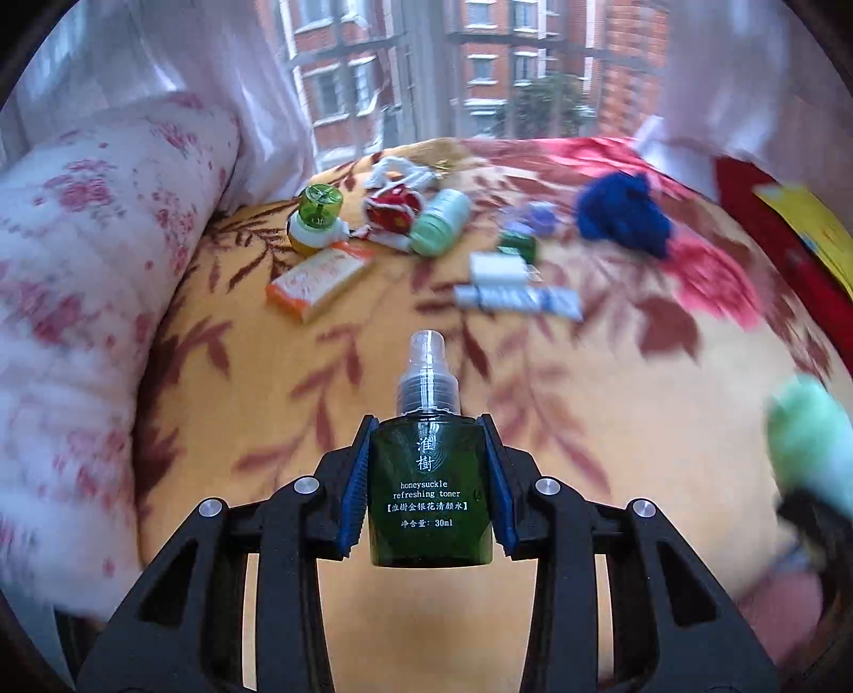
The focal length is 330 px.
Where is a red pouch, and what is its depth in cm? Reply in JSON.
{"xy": [392, 211], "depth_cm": 34.3}
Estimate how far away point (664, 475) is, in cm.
17.9
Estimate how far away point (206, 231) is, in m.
0.415
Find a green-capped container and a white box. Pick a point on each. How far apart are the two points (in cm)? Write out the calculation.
Green-capped container: pixel (318, 217), depth ≈ 32.9 cm
White box: pixel (497, 267), depth ≈ 30.2 cm
Offset in the image plane ≈ 19.9 cm
Depth offset = 32.9 - 30.2 = 2.7 cm
Total distance = sqrt(offset in the image plane^2 + depth offset^2) = sqrt(19.9^2 + 2.7^2) = 20.1 cm
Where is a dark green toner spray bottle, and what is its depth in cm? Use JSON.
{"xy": [429, 495], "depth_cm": 8.6}
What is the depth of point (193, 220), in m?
0.312
